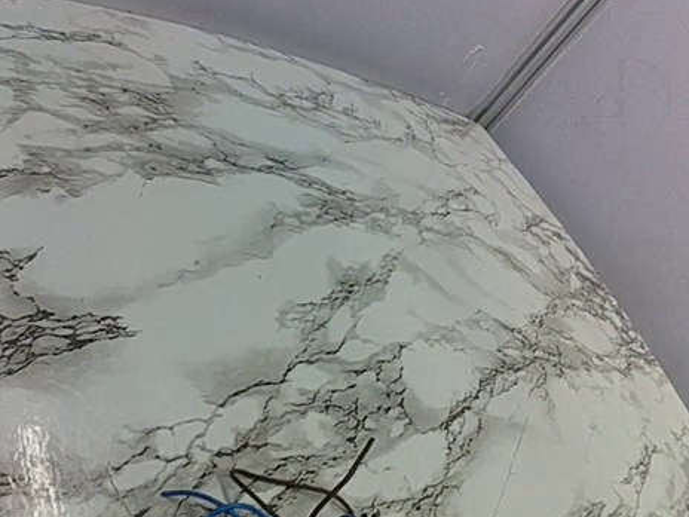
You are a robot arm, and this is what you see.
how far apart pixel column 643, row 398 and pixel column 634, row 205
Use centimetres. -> Straight line: 28 cm.
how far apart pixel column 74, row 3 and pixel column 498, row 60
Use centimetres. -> Straight line: 56 cm.
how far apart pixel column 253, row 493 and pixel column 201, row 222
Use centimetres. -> Straight line: 14 cm.
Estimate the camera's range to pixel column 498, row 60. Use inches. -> It's 26 in away.
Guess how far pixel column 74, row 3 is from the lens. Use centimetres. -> It's 34 cm away.
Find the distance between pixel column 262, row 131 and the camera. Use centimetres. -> 35 cm, roughly.
